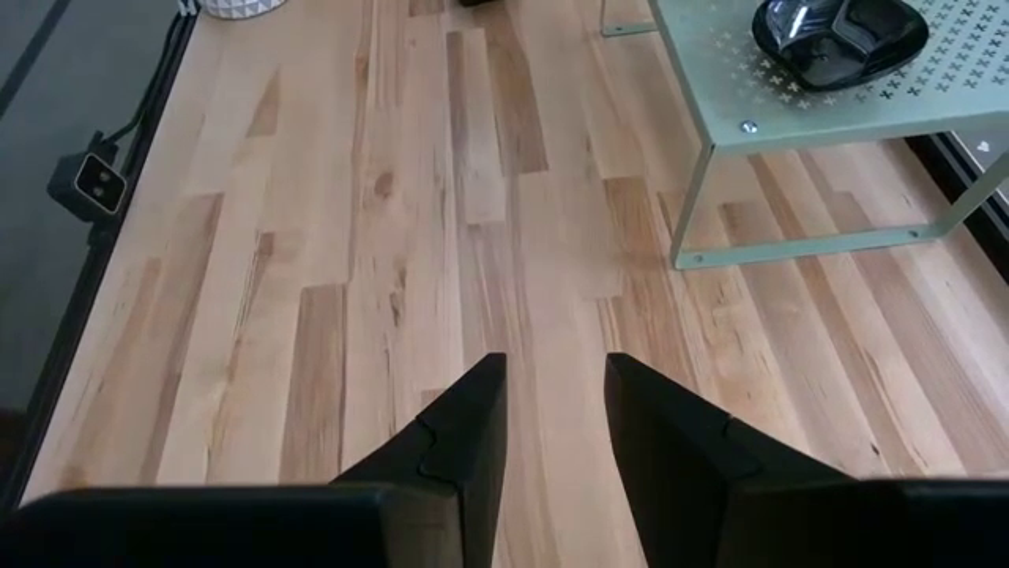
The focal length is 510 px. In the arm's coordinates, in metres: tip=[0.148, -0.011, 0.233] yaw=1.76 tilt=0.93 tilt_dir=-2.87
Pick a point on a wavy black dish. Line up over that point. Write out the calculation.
Wavy black dish: at (842, 41)
Spot straight below the gripper: (571, 525)
Gap right in the picture ~ 0.166 m
Gap up in the picture ~ 0.228 m
Picture right, in the arm's axes = (cos(yaw), sin(yaw)) = (cos(1.76), sin(1.76)) = (-0.188, 0.982)
Picture up, in the arm's axes = (-sin(yaw), cos(yaw)) = (-0.982, -0.188)
Move = gap right * picture right + gap up * picture up = 0.166 * (-0.188, 0.982) + 0.228 * (-0.982, -0.188) = (-0.255, 0.120) m
Target = tip + move = (0.148, -0.011) + (-0.255, 0.120) = (-0.107, 0.109) m
Length of the move = sqrt((-0.255)**2 + 0.120**2) = 0.282 m
Already lined up (within 0.02 m)? 0.282 >= 0.02, so no
